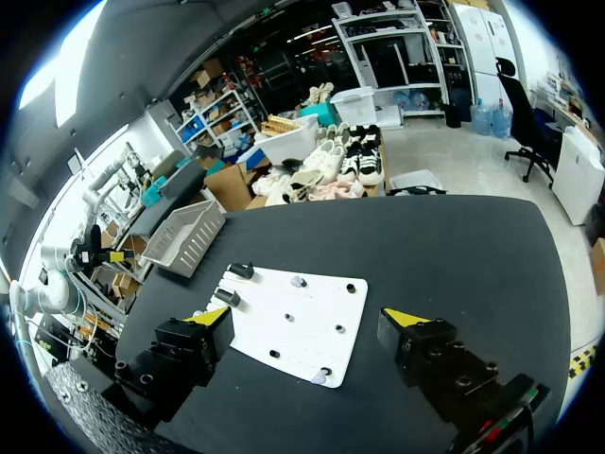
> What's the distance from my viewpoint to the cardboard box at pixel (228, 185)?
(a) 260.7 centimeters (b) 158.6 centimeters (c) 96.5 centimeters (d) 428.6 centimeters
(b) 158.6 centimeters
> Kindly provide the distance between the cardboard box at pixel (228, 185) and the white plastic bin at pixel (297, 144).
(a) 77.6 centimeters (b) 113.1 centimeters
(a) 77.6 centimeters
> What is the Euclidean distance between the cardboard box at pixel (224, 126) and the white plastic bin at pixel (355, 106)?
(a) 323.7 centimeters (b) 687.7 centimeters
(a) 323.7 centimeters
